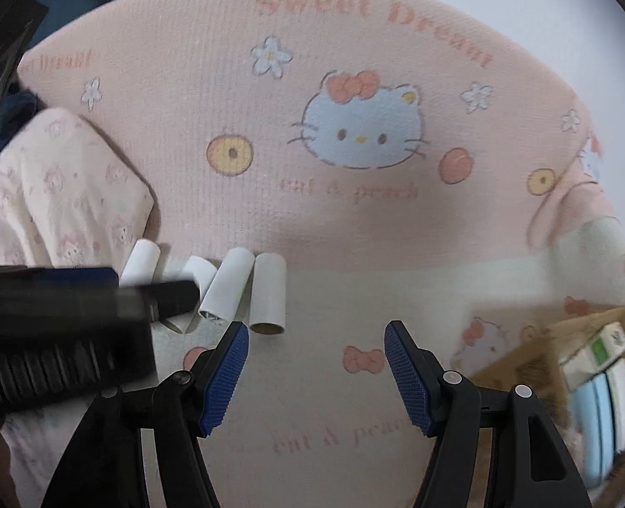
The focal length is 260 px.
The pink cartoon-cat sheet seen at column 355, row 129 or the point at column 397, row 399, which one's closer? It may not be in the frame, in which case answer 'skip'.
point at column 397, row 399

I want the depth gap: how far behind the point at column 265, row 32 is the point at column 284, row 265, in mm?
134

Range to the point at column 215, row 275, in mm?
323

